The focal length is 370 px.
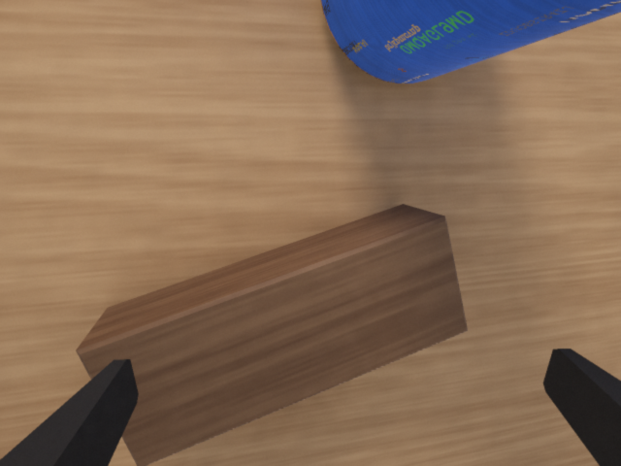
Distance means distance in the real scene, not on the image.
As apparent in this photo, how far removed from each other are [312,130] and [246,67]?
3.3 centimetres

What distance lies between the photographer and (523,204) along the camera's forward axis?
175 mm

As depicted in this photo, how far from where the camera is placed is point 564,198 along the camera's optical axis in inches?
7.05

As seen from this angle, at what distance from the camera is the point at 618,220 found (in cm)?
19.0

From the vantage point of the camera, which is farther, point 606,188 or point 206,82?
point 606,188

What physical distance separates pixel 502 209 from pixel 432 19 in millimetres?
109

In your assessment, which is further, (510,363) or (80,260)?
(510,363)

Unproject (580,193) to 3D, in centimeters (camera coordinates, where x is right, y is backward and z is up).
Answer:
(13.1, -18.1, 1.9)

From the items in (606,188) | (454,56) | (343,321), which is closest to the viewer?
(454,56)

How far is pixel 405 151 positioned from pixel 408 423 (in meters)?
0.133

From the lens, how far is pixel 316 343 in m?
0.127

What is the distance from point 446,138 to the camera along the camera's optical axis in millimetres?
159

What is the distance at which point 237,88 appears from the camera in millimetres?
136

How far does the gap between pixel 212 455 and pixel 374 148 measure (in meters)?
0.151

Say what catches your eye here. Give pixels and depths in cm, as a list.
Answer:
- block [278, 327]: 12.2 cm

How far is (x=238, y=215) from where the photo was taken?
0.146 metres

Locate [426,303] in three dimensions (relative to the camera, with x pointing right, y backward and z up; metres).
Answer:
(0.041, -0.133, -0.025)

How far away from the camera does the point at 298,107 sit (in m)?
0.143
